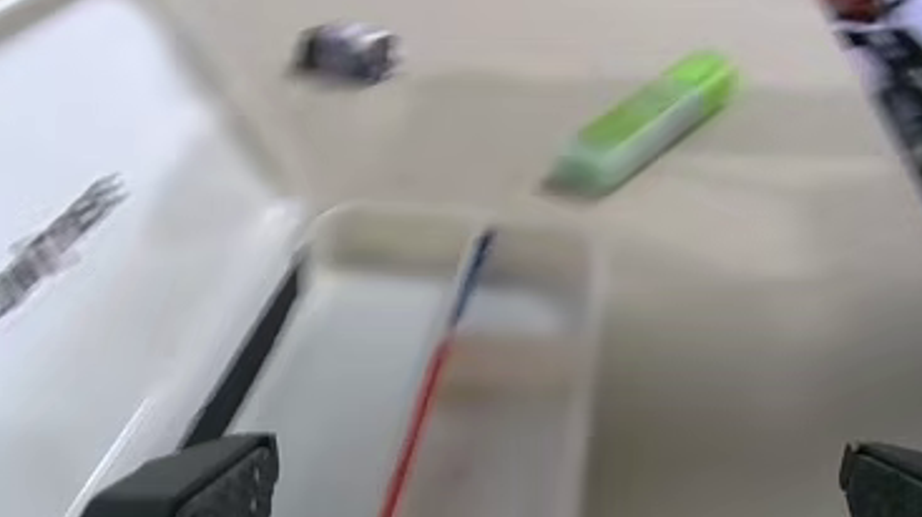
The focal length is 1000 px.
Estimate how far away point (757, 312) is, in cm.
29.0
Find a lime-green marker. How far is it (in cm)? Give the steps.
Pixel: (646, 119)
Edges: (621, 103), (661, 155)
Apparent span = √((661 − 621)² + (155 − 103)²) = 66 px
Real span ≈ 2.5 cm
Distance = focal length × real span / apparent span = 1000 × 2.5 / 66 = 37.9 cm
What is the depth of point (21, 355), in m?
0.191
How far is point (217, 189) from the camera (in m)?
0.261
